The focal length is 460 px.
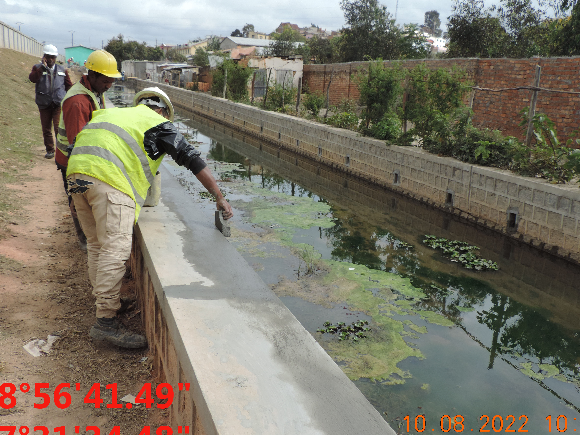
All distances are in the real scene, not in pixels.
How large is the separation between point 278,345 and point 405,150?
7748mm

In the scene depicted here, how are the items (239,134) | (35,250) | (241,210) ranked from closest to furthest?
(35,250) → (241,210) → (239,134)

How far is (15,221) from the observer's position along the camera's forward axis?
489 cm

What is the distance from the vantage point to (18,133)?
365 inches

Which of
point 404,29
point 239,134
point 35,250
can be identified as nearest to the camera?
point 35,250

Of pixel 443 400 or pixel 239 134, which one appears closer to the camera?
pixel 443 400

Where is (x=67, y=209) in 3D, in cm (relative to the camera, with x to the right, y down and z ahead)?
(-277, -10, 575)

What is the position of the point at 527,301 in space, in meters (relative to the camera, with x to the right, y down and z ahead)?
(2.80, 0.99, 5.49)

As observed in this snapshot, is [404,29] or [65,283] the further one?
[404,29]

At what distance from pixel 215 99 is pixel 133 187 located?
1946cm

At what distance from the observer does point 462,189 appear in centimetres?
795

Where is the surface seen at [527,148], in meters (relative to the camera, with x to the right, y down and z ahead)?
(3.63, -1.05, 7.11)

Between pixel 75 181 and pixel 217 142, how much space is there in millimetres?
13522

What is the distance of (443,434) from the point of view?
10.8 feet

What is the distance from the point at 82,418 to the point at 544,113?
11.4 metres

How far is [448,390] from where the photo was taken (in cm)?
378

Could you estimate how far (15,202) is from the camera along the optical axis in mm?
5500

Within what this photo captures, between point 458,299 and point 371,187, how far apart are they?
5.12 meters

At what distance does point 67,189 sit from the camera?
3.45 meters

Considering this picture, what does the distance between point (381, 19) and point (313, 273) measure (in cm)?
2657

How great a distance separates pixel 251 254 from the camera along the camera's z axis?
6.13 meters

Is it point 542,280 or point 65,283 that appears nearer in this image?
point 65,283

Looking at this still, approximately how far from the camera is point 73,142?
3599 mm
